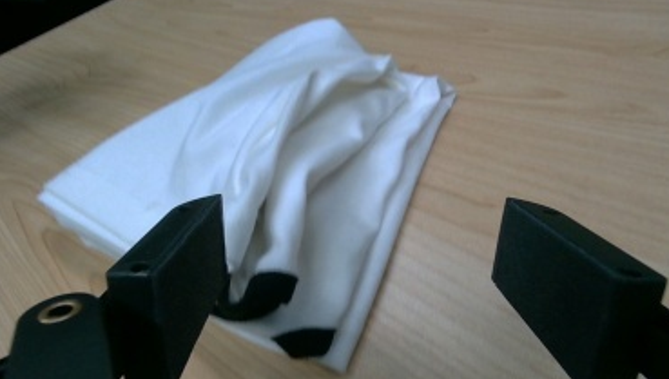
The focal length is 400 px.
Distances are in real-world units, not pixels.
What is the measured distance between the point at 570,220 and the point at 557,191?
0.105 m

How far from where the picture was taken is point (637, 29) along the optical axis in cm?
25.4

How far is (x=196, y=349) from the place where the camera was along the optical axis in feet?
0.507

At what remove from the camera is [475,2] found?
0.324 m

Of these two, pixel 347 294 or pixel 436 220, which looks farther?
pixel 436 220

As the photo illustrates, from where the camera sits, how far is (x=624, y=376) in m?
0.069

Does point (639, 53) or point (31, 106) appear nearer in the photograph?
point (639, 53)

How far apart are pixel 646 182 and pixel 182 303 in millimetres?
193

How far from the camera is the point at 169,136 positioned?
19.9 centimetres

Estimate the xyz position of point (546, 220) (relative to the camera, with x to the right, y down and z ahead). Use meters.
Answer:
(0.045, 0.007, 0.084)

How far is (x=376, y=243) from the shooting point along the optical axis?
0.170m

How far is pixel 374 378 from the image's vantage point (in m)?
0.136

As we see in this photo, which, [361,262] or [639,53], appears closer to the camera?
[361,262]

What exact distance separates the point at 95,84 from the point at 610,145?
392 millimetres

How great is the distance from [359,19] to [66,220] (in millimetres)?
270

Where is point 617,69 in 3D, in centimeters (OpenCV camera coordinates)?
(16.3, -6.9, 23.0)

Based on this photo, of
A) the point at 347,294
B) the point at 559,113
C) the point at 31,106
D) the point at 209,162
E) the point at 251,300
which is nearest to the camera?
the point at 251,300

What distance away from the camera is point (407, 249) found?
17.1 centimetres

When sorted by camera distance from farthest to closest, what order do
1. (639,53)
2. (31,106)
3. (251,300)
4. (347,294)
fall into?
(31,106) > (639,53) > (347,294) > (251,300)

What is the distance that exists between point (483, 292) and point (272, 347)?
83mm

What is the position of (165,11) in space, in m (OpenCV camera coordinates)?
(-0.199, -0.209, 0.459)

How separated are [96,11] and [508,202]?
60.2 centimetres

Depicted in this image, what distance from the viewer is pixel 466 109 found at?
229 mm
